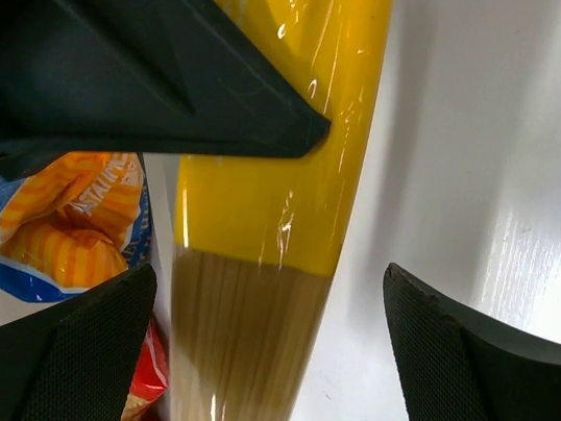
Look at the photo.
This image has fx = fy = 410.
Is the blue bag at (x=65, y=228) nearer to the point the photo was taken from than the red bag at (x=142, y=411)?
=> Yes.
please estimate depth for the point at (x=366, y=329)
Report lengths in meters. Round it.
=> 0.28 m.
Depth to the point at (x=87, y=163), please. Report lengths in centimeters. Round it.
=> 24 cm.
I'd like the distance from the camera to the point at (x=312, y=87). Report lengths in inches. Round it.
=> 4 in.
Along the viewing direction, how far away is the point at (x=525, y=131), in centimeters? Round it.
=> 18 cm.
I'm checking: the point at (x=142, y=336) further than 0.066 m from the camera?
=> Yes.
